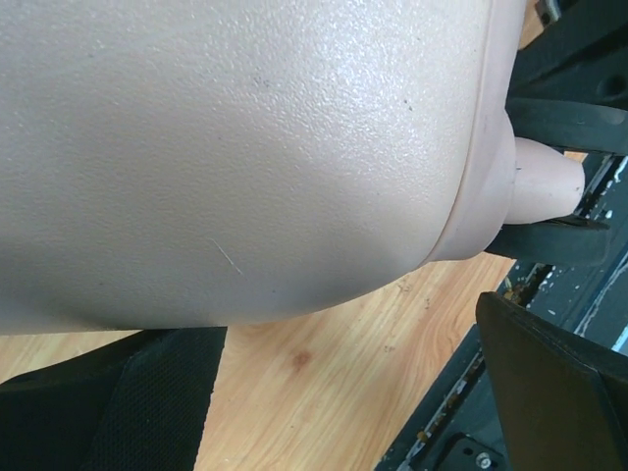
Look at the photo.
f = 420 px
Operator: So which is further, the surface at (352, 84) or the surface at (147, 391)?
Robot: surface at (147, 391)
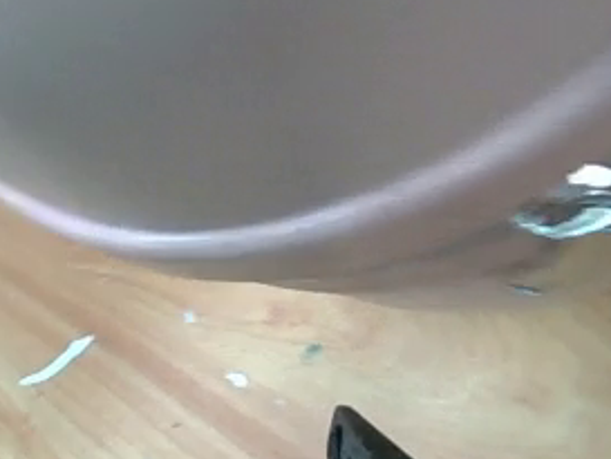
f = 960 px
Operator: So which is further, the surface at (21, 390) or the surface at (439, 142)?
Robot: surface at (21, 390)
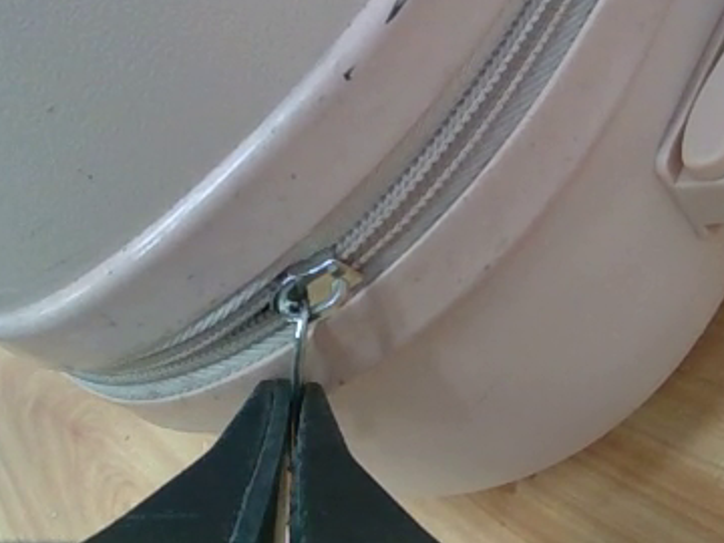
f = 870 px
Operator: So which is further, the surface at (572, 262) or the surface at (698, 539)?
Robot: surface at (698, 539)
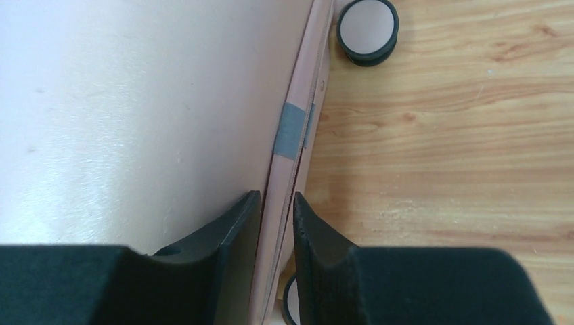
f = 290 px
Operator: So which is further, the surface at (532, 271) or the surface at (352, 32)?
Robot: surface at (352, 32)
